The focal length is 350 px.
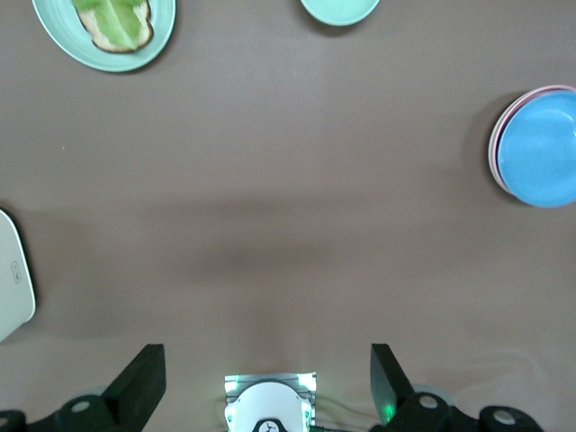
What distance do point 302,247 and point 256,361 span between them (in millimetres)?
269

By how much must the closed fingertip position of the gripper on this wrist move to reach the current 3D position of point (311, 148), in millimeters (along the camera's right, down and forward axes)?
(47, -187, 446)

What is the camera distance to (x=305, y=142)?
60.6 cm

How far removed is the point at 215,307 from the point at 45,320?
32.6 centimetres

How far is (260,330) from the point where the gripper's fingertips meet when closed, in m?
0.569

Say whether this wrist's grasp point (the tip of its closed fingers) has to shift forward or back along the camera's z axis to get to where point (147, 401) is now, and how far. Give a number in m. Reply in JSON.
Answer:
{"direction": "back", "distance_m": 0.032}

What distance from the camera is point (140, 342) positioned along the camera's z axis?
694 millimetres

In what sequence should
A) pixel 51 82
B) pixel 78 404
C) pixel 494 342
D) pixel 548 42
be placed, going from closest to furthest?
1. pixel 78 404
2. pixel 51 82
3. pixel 548 42
4. pixel 494 342

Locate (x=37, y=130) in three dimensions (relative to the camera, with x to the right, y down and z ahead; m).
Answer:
(-0.415, -0.146, 0.566)

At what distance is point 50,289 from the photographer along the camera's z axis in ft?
2.123

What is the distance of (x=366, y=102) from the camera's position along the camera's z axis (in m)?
0.595

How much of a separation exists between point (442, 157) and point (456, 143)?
3.5cm

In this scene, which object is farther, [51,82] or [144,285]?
[144,285]

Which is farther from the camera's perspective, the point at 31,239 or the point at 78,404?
the point at 31,239

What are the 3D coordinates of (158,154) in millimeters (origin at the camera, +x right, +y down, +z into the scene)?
(-225, -112, 592)

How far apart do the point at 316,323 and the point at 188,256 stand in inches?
11.36

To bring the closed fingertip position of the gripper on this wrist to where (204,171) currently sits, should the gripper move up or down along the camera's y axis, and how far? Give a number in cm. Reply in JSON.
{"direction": "up", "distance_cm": 14.7}

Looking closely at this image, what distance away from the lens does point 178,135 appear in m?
0.586

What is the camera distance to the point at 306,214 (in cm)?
64.4

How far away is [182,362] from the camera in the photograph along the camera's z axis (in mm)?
715

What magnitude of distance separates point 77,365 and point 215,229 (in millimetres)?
408

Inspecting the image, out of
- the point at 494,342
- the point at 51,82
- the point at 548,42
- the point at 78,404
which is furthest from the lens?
the point at 494,342

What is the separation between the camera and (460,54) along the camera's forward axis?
58.4 cm

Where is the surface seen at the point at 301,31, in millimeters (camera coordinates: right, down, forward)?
(18, -302, 556)

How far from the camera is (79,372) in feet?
2.307

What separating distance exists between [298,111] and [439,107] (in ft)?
0.816
